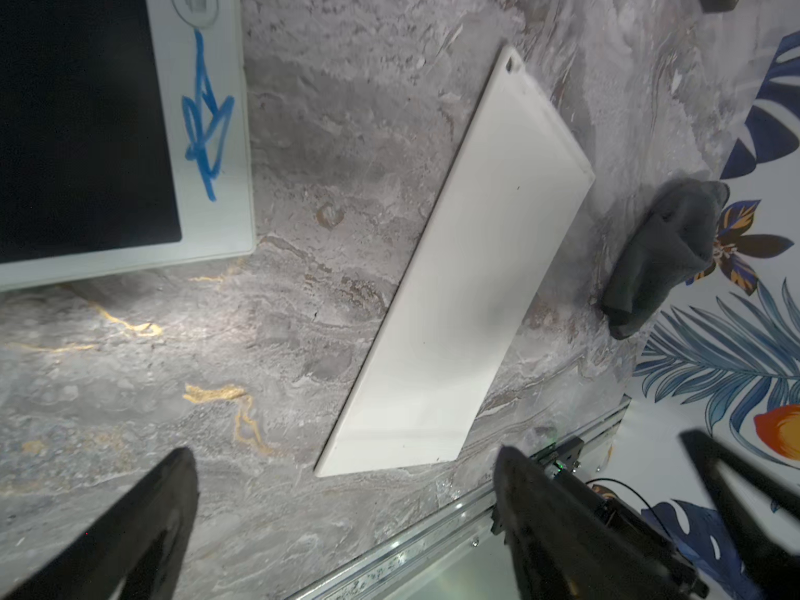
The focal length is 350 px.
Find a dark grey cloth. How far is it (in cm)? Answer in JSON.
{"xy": [668, 252], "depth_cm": 37.5}
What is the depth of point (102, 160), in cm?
10.8
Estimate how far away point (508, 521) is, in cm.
9.1
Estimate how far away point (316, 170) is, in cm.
15.0
